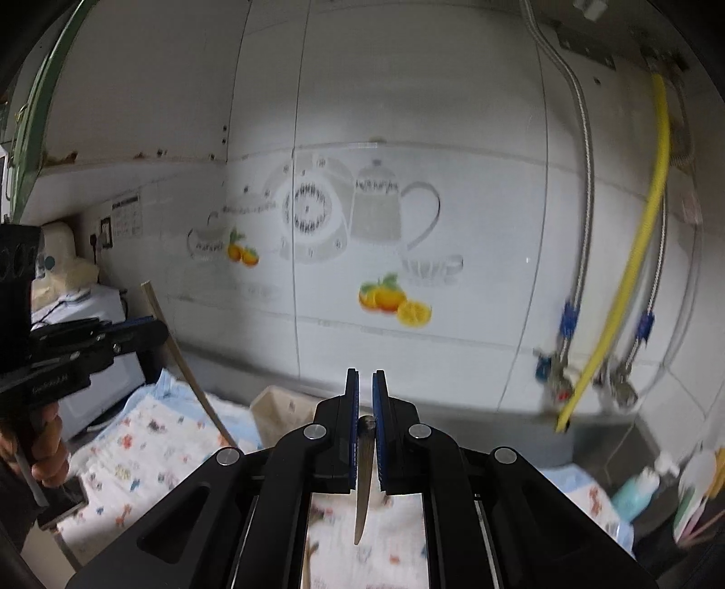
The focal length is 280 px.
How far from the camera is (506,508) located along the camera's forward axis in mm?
48

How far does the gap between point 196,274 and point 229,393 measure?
237 millimetres

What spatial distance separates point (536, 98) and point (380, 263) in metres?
0.309

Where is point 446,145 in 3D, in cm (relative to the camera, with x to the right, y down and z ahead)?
(10.0, -19.3, 27.9)

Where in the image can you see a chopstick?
(363, 499)

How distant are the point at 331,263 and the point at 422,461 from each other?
1.059ft

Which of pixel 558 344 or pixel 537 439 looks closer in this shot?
pixel 558 344

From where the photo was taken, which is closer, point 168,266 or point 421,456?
point 421,456

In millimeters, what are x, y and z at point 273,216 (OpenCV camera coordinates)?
(-127, -131, 369)

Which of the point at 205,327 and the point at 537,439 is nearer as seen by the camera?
the point at 537,439

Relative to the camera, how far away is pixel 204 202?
15.38 inches

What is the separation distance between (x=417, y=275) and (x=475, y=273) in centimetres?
7.3

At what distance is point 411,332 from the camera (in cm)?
37.6

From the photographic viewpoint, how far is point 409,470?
69 millimetres

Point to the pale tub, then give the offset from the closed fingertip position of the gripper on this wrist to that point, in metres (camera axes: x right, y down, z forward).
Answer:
[272, 408], offset (-0.130, 0.107, 0.240)

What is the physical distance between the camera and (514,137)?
25.0 cm

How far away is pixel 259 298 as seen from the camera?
0.425 metres

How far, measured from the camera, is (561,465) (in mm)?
356

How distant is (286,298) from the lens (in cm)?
41.0
